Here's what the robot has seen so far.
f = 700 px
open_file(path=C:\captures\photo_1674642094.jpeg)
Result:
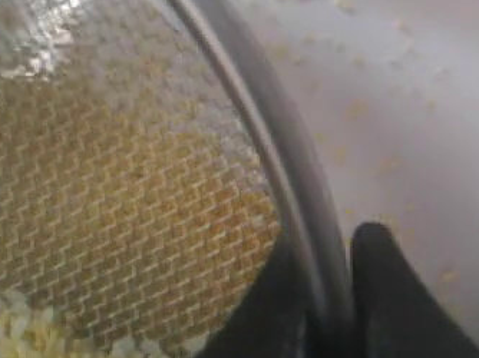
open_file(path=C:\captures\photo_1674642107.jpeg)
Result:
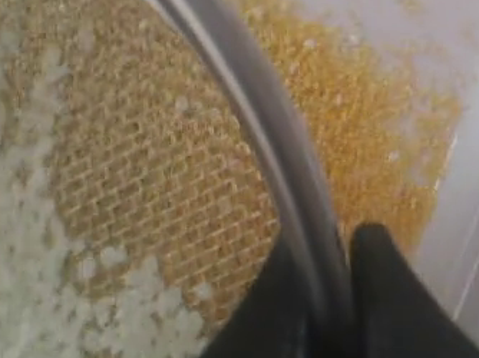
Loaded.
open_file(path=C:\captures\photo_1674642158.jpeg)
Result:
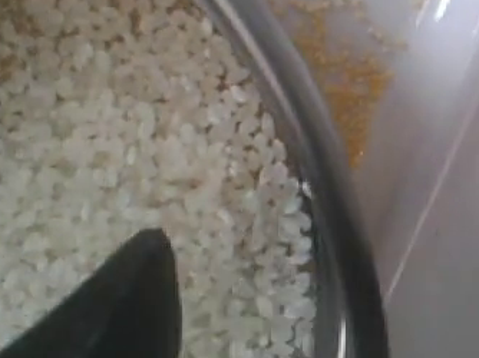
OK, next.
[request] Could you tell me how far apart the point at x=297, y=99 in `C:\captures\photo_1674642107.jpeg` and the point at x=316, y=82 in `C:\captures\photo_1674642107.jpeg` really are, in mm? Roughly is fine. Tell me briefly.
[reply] About 7 mm.
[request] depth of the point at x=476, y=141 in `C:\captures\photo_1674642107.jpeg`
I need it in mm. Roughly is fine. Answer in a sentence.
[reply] I'd estimate 191 mm.
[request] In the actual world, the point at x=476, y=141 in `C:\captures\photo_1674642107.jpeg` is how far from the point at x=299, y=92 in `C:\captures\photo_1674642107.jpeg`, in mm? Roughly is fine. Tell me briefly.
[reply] Estimated: 51 mm.
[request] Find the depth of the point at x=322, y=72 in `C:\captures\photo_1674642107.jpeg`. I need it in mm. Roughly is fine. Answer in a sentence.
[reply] I'd say 194 mm.
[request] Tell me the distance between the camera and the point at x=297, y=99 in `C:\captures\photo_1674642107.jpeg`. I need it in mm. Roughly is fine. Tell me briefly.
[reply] 196 mm.
